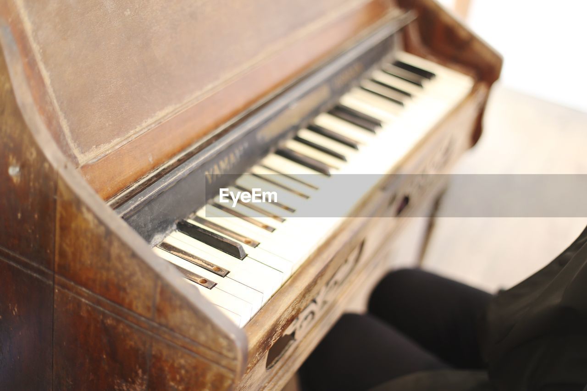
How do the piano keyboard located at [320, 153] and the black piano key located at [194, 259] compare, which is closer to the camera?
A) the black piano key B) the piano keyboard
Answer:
A
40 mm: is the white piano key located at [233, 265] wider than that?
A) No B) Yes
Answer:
A
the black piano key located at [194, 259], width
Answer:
9 mm
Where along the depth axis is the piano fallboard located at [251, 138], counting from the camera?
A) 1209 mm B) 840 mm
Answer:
A
